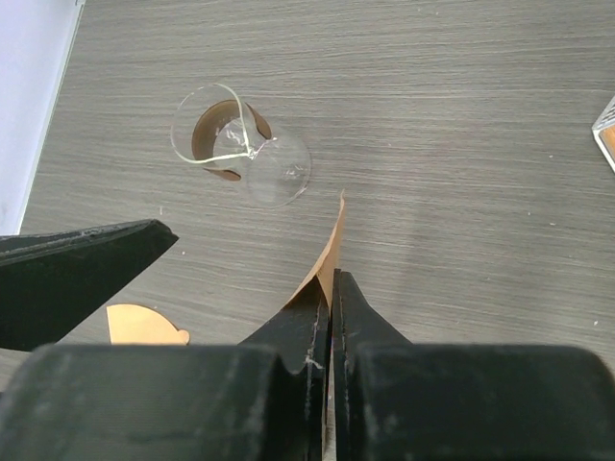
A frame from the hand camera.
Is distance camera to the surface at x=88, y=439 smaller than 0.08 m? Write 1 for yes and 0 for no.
1

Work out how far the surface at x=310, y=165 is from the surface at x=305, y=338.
~0.39 m

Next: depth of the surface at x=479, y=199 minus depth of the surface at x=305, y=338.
~0.30 m

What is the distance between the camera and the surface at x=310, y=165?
~0.46 m

